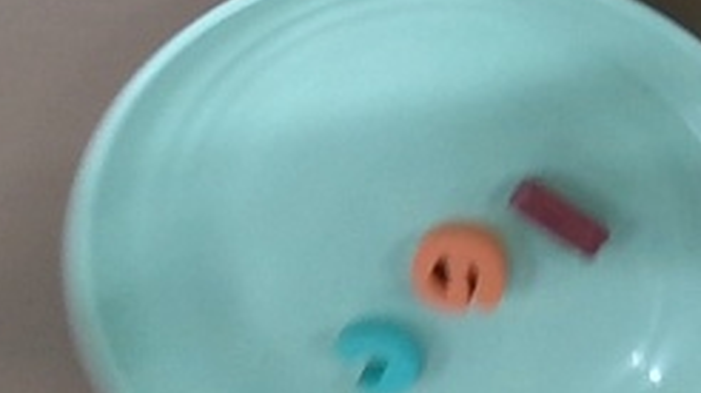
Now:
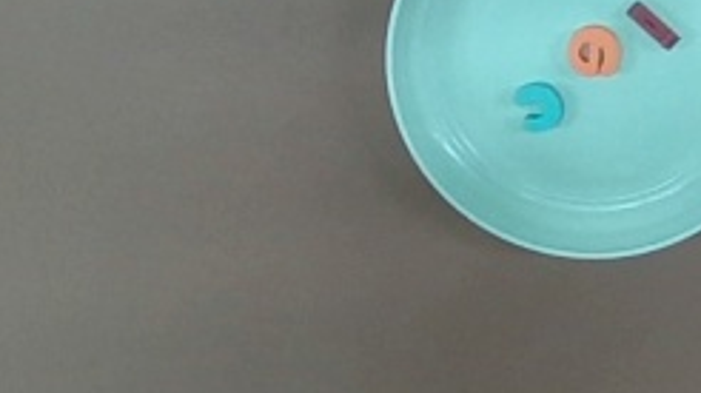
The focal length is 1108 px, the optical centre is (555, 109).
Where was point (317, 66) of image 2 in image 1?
[2, 307]
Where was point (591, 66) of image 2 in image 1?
[458, 292]
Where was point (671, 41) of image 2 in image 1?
[594, 241]
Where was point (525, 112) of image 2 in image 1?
[359, 366]
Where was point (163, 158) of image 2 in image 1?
out of view
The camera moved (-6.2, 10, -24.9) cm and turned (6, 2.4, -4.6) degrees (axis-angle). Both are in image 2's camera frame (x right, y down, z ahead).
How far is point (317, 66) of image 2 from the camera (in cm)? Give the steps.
Same point in image 1: (2, 307)
Lens distortion: small
Corrected for the turn = (2, 307) rotated by (-6, -2.4, 4.6) degrees = (-90, 386)
Parallax in x = -90 - 317 = -407 px
Pixels from centre = -90 - 555 = -645 px
Depth = (focal length * move right - pixels from centre * move ahead) / parallax = (1108 * (-6.2) - (-645) * (-24.9)) / (-407) = (-6869.6 - 16060.5) / (-407) = -22930.1 / (-407) = 56.3 cm
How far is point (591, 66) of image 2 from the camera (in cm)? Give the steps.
Same point in image 1: (458, 292)
Lens distortion: small
Corrected for the turn = (458, 292) rotated by (-6, -2.4, 4.6) degrees = (389, 404)
Parallax in y = 404 - 66 = 338 px
Pixels from centre = 404 - 109 = 295 px
Depth = (focal length * move down - pixels from centre * move ahead) / parallax = (1108 * 10 - 295 * (-24.9)) / 338 = (11080 - (-7345.5)) / 338 = 18425.5 / 338 = 54.5 cm
